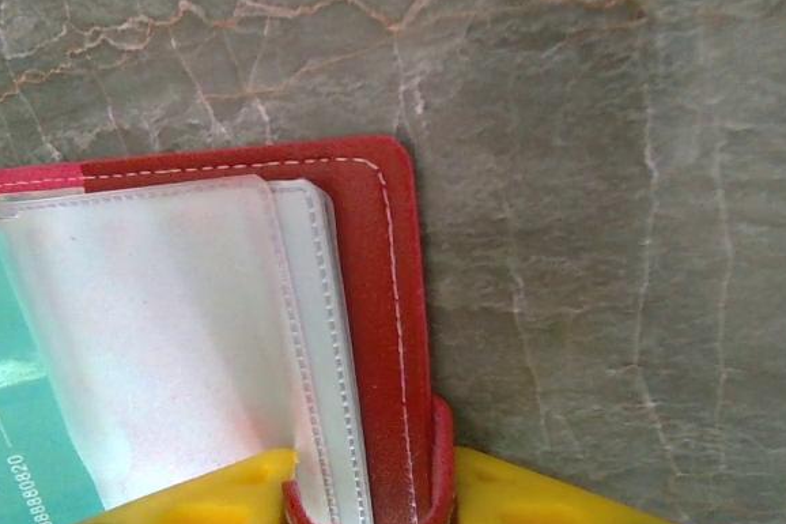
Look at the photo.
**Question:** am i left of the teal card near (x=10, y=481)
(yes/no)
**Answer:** no

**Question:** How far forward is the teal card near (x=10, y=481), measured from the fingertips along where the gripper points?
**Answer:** 0.9 centimetres

